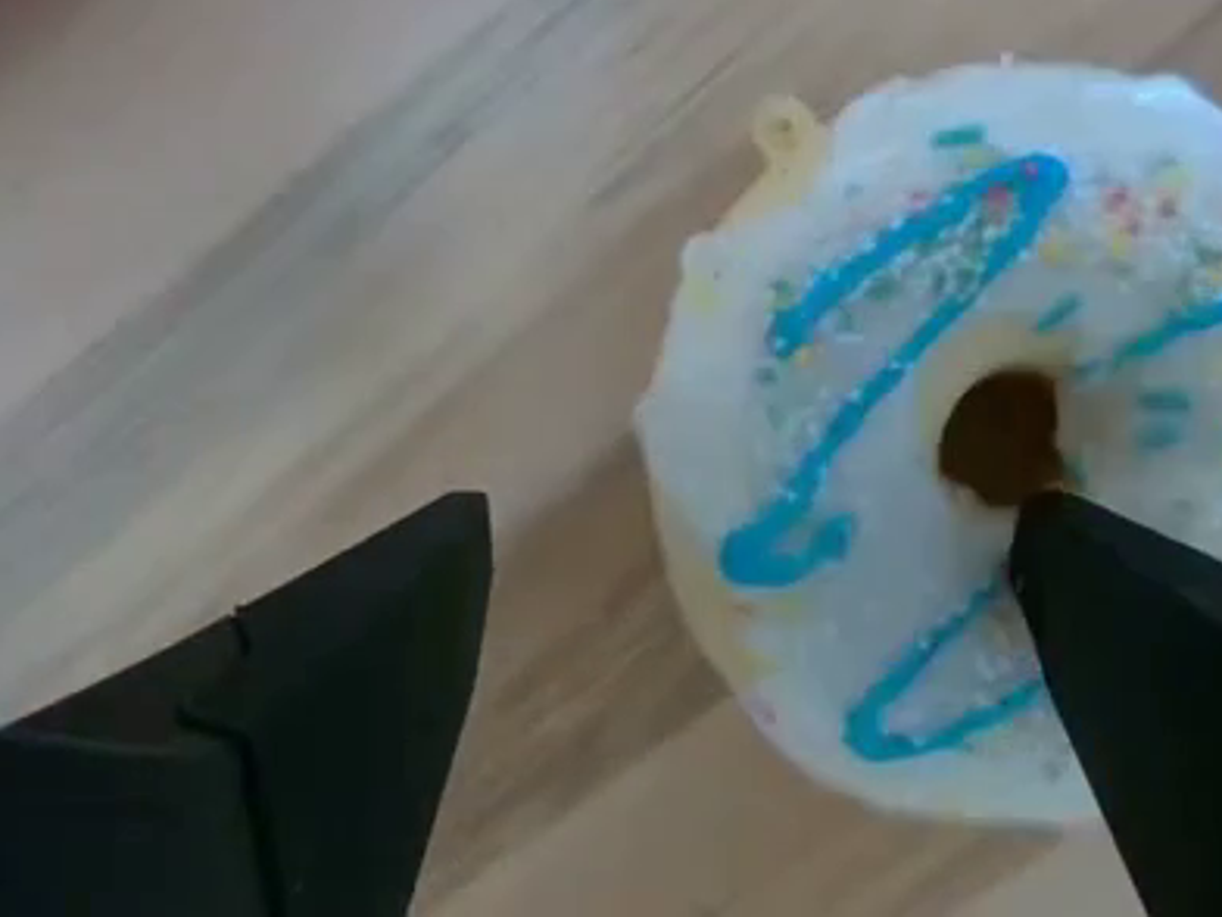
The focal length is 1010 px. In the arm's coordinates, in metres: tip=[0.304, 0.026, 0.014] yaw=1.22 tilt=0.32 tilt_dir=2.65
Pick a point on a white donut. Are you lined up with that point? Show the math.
White donut: at (1033, 216)
Going straight down, the gripper lands at: (764, 542)
Error right in the image ≈ 0.024 m
Error up in the image ≈ 0.034 m
Image right, in the arm's axes = (cos(yaw), sin(yaw)) = (cos(1.22), sin(1.22)) = (0.344, 0.939)
Image up, in the arm's axes = (-sin(yaw), cos(yaw)) = (-0.939, 0.344)
Move = error right × image right + error up × image up = 0.024 × (0.344, 0.939) + 0.034 × (-0.939, 0.344) = (-0.024, 0.034) m
Target = tip + move = (0.304, 0.026) + (-0.024, 0.034) = (0.280, 0.060) m
Distance to move = √((-0.024)² + 0.034²) = 0.042 m
Lined up (within 0.02 m)? 0.042 ≥ 0.02, so no
